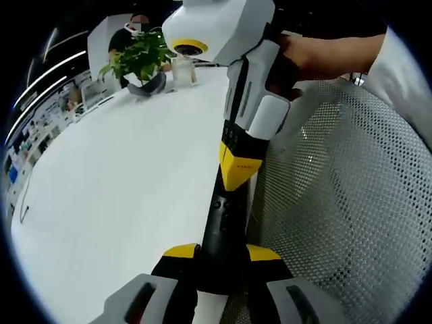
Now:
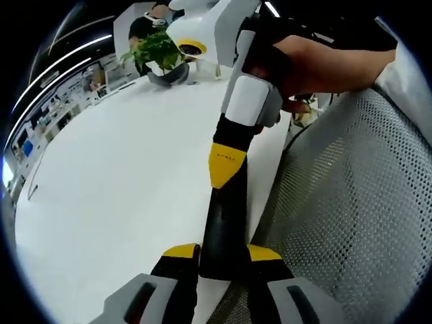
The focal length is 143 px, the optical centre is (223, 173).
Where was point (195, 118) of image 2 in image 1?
[180, 121]
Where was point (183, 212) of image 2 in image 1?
[185, 199]
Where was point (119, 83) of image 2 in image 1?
[94, 100]
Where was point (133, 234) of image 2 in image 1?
[139, 229]
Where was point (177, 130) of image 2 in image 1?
[166, 133]
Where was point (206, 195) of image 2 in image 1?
[204, 182]
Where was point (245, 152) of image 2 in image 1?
moved
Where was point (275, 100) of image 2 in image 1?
moved
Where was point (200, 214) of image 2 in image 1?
[202, 199]
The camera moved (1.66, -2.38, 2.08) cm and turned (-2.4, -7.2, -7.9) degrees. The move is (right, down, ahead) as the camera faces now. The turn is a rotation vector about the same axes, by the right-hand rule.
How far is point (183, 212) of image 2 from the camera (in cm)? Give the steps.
Match in image 1: (185, 199)
Lens distortion: small
Corrected for the turn = (185, 199) rotated by (2.4, 7.2, 7.9) degrees = (201, 188)
Disparity in y = 188 - 212 = -24 px
Pixels from centre = 188 - 173 = 15 px
Depth = (focal length * move down - pixels from centre * move ahead) / disparity = (143 * (-2.38) - 15 * 2.08) / (-24) = (-340.34 - 31.2) / (-24) = -371.54 / (-24) = 15.5 cm
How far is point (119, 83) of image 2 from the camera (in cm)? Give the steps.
Match in image 1: (94, 100)
Lens distortion: too large to triangulate
Depth: about 163.9 cm
